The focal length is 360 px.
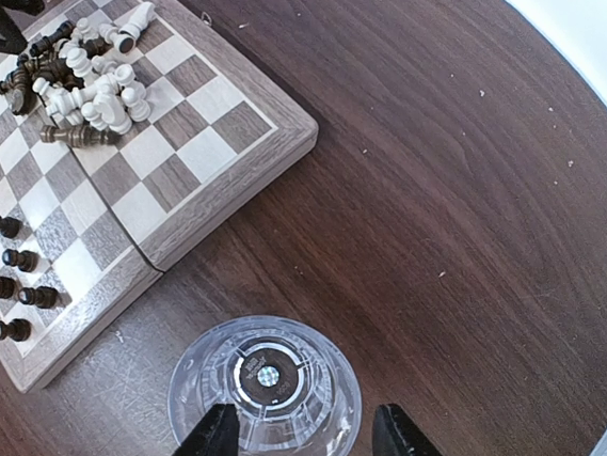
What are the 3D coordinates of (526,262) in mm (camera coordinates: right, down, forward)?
(181, 27, 256)

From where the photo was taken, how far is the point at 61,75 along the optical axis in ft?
0.701

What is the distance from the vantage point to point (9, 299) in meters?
0.196

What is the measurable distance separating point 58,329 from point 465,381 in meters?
0.288

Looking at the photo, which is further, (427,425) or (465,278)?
(465,278)

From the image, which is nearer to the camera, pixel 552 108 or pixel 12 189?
pixel 12 189

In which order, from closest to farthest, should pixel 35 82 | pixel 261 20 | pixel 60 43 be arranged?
pixel 35 82 → pixel 60 43 → pixel 261 20

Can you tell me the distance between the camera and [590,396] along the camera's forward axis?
0.233 meters

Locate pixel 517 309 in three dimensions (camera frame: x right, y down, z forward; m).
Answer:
(0.169, 0.064, 0.247)

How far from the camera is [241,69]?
0.810 feet

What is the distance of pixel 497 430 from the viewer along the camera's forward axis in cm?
22.4

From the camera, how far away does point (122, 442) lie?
0.205 meters

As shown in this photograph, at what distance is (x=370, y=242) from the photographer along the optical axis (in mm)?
250

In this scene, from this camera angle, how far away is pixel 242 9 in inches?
11.47

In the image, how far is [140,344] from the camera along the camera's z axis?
223mm

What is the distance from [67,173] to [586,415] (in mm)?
476

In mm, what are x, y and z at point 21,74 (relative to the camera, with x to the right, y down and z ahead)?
(-234, -128, 219)

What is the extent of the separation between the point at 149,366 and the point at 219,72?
21.5cm

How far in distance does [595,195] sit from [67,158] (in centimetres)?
46.5

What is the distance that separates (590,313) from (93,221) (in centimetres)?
41.0

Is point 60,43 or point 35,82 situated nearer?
point 35,82

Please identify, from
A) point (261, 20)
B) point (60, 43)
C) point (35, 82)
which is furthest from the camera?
point (261, 20)

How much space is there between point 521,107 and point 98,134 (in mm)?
361
